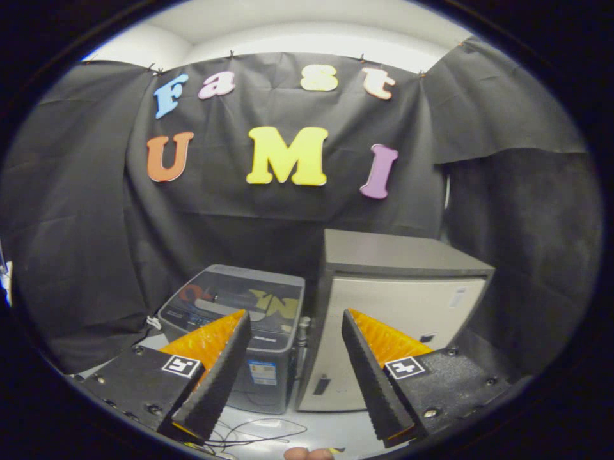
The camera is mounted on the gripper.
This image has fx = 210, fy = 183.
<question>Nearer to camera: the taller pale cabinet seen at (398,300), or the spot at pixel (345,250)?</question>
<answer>It looks like the taller pale cabinet seen at (398,300) is nearer.</answer>
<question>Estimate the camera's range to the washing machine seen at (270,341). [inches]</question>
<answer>Close to 16.2 in.</answer>
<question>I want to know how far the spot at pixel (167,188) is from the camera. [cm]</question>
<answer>90.1 cm from the camera.</answer>
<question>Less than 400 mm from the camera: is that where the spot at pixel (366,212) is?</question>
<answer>Nope</answer>
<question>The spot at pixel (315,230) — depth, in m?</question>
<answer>Looks like 0.941 m.</answer>
